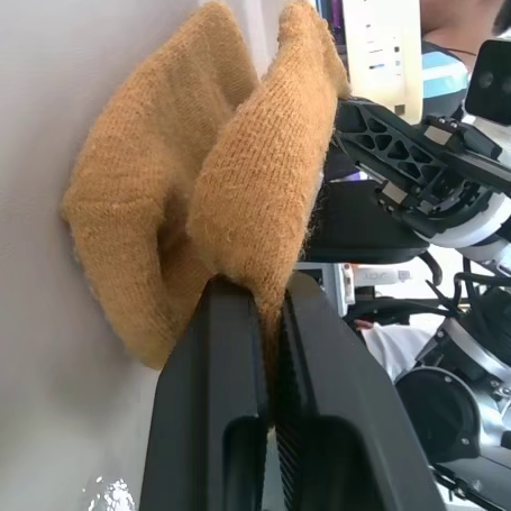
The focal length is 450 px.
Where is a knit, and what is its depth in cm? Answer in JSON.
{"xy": [143, 204], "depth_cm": 9.1}
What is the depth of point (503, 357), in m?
0.29
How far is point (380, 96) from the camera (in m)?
0.34
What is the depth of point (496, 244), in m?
0.25
